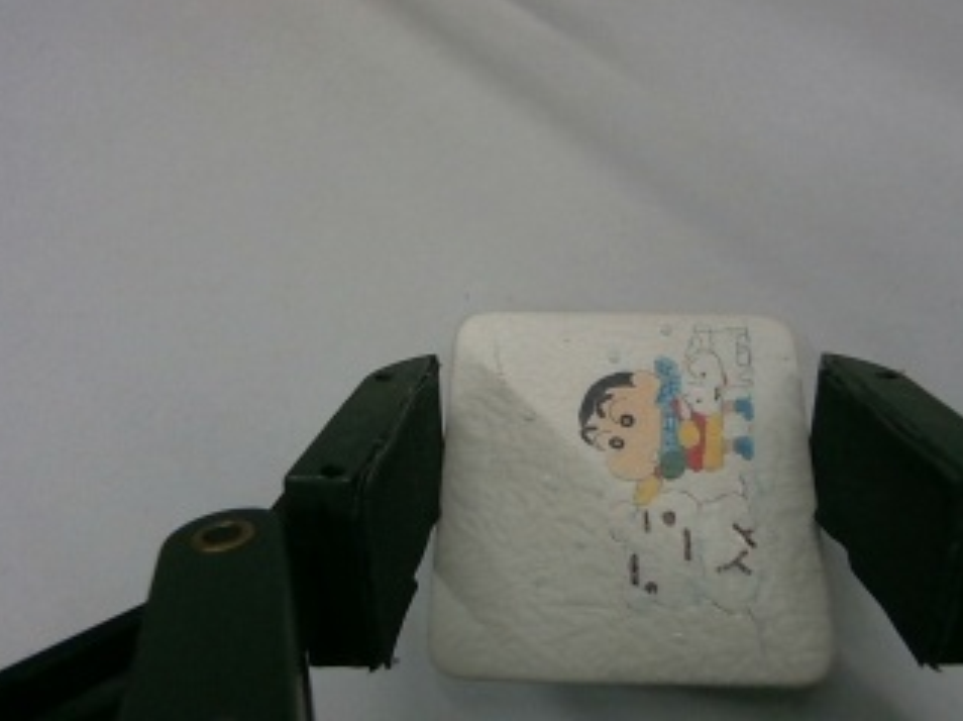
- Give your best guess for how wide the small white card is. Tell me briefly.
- 48 millimeters or so.
